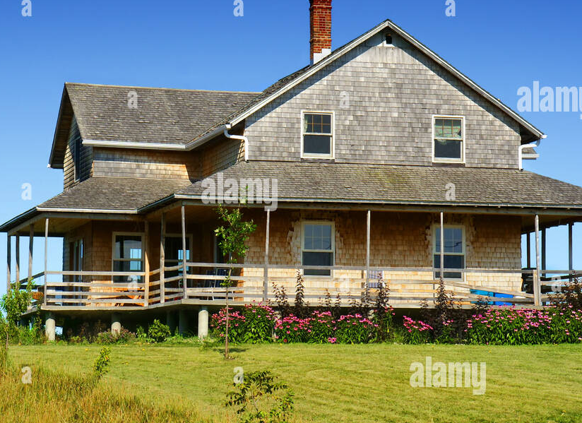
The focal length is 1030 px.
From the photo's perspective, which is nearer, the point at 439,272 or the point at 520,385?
the point at 520,385

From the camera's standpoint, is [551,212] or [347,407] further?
[551,212]

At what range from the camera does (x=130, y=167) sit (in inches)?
1346

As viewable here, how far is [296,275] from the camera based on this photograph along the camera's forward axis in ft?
96.7

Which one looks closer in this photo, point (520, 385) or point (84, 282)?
point (520, 385)

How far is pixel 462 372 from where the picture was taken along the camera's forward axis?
21209 millimetres

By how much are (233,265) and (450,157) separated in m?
9.41

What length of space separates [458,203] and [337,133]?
192 inches

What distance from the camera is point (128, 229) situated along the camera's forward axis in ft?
106

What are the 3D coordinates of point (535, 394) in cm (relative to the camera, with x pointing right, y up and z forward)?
(450, -337, 1910)

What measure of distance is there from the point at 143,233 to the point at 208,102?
25.4 ft

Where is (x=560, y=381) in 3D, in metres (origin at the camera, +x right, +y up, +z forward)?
(5.37, -3.40, 20.72)

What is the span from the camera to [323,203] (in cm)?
2815

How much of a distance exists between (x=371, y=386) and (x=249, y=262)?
10.2 meters

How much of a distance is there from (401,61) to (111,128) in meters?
9.86

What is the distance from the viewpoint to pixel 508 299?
2993cm

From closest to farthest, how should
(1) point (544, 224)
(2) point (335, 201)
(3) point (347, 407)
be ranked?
(3) point (347, 407) < (2) point (335, 201) < (1) point (544, 224)

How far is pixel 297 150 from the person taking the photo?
31343mm

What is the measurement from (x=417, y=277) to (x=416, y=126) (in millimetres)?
5071

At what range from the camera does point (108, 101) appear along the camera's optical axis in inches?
1437

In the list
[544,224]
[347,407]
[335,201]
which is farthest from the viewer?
[544,224]

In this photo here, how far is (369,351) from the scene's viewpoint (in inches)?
959

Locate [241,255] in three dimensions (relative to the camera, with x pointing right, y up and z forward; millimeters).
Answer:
(-1325, -1200, 27643)
